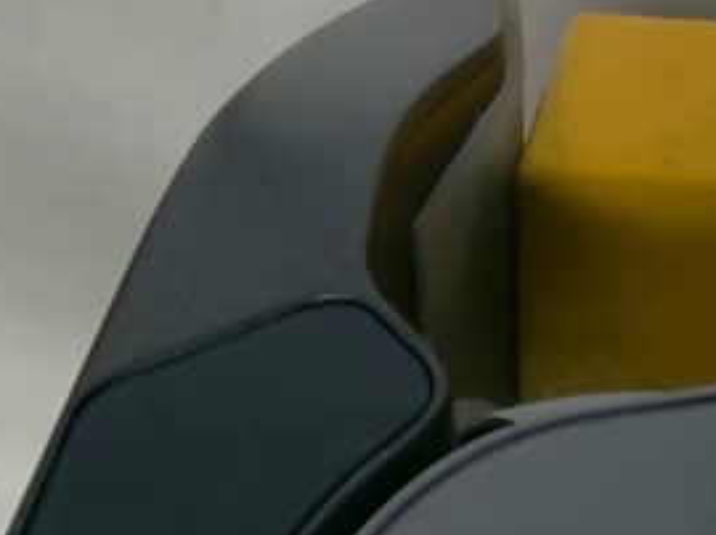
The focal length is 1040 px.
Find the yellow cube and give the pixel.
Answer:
[706, 197]

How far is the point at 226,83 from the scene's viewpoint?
26.8 centimetres

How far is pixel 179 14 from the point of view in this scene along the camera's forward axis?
0.258 metres

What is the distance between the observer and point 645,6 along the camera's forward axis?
0.237m

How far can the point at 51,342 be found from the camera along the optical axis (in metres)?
0.335

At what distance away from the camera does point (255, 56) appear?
0.859ft
